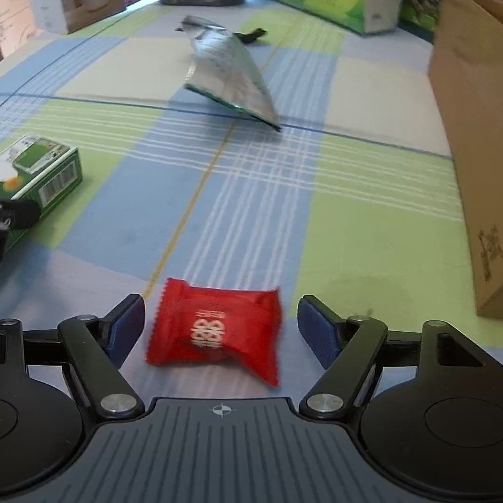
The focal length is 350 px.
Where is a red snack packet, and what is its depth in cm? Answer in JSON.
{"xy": [199, 323], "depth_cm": 13.3}
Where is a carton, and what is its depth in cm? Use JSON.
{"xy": [40, 170], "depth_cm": 20.8}
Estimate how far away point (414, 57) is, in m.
0.401
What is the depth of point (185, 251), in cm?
20.7
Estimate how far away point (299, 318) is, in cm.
14.3
